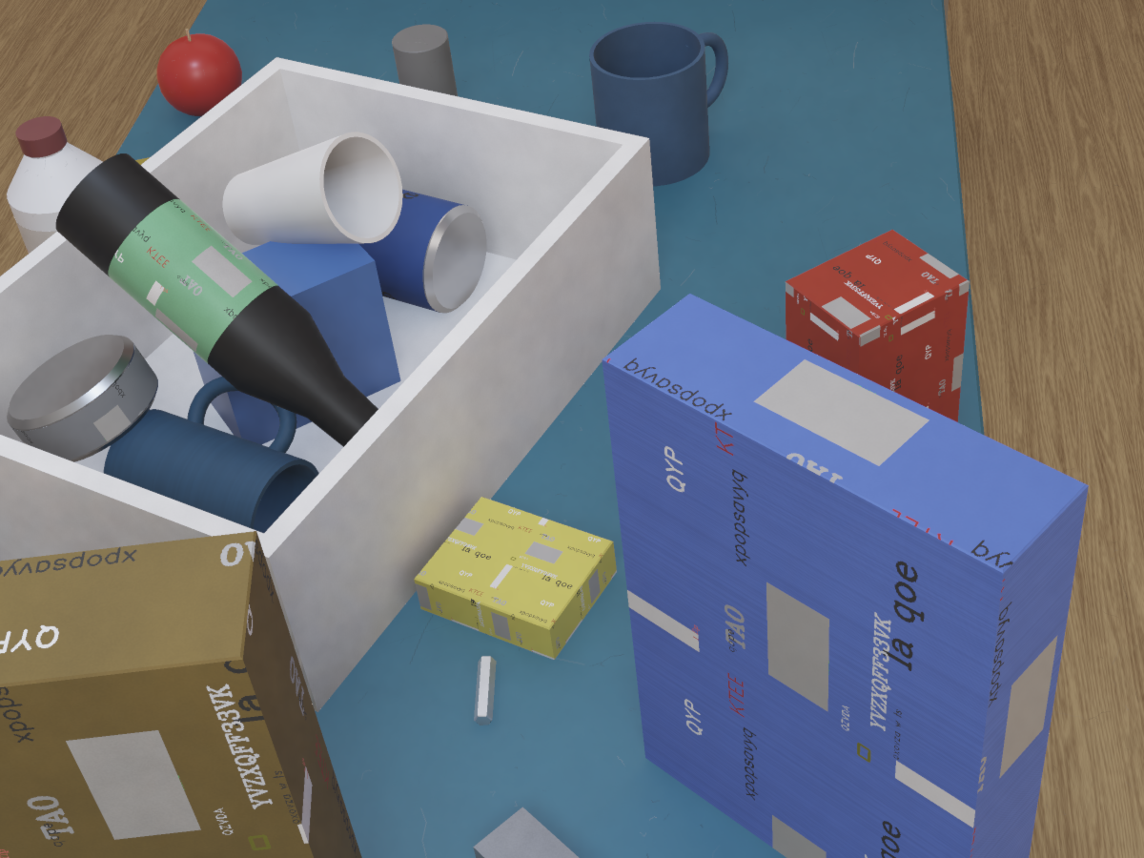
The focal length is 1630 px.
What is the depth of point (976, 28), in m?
2.866
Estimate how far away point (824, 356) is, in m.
0.909
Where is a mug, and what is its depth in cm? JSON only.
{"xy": [659, 98], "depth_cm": 116.1}
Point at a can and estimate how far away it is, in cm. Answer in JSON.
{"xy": [84, 398], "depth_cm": 92.5}
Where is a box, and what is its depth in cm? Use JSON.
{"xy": [517, 577], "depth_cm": 89.4}
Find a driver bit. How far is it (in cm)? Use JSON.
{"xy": [484, 690], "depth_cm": 86.0}
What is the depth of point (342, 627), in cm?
87.0
